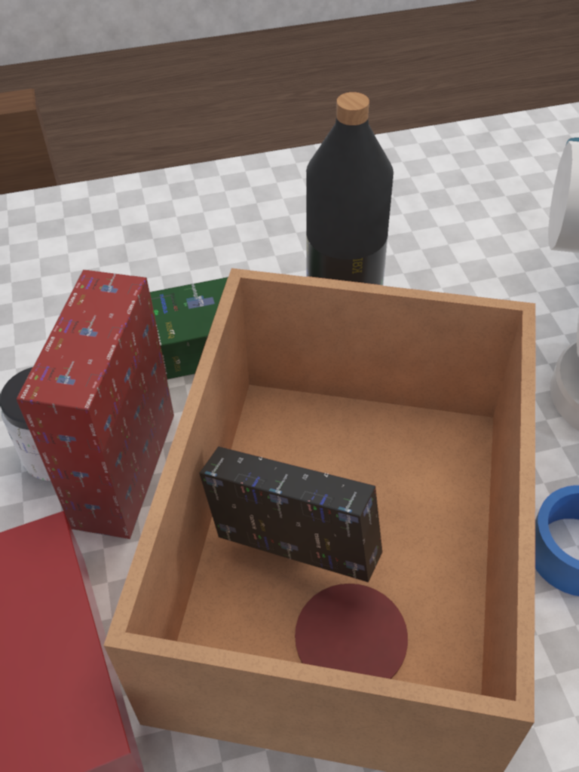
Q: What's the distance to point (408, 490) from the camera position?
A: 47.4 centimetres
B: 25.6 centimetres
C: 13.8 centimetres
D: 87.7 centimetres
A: D
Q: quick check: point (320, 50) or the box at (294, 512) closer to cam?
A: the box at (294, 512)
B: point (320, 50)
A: A
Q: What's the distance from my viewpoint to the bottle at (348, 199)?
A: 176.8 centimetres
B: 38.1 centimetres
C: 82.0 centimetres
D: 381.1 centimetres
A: C
